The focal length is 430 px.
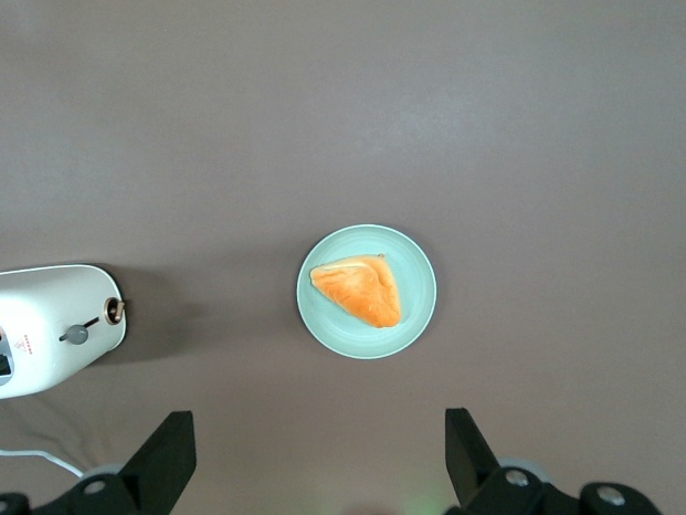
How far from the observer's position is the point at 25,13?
57.5 centimetres

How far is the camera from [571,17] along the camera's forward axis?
0.560 meters

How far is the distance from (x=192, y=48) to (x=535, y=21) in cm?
46.2

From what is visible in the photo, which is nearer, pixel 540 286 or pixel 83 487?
pixel 83 487

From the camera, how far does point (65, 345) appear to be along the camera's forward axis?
0.505 metres

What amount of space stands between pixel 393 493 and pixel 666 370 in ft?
1.554

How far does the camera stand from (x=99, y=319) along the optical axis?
570mm

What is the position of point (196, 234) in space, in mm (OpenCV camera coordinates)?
(-214, -33, 623)

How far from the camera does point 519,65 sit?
1.877 feet

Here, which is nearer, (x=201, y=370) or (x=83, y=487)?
(x=83, y=487)

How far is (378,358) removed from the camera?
0.652 metres

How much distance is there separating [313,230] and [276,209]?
60 millimetres

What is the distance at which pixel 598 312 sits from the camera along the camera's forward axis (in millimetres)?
632

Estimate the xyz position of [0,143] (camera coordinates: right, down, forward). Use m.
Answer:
(-0.483, -0.161, 0.605)

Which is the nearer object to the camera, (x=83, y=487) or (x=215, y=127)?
(x=83, y=487)

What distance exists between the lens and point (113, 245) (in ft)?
2.060

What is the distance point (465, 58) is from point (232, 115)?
0.328 meters
